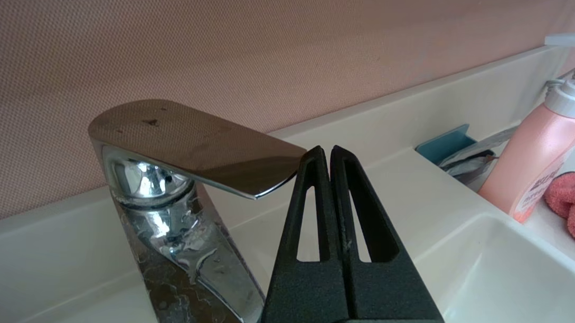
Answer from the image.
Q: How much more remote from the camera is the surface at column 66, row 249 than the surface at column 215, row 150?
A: 108 millimeters.
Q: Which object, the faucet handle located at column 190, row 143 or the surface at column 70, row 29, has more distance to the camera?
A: The surface at column 70, row 29.
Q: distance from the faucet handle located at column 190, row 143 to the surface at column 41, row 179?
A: 146 millimeters.
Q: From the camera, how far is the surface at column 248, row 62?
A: 257 millimeters.
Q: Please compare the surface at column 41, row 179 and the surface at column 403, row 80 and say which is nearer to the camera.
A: The surface at column 41, row 179.
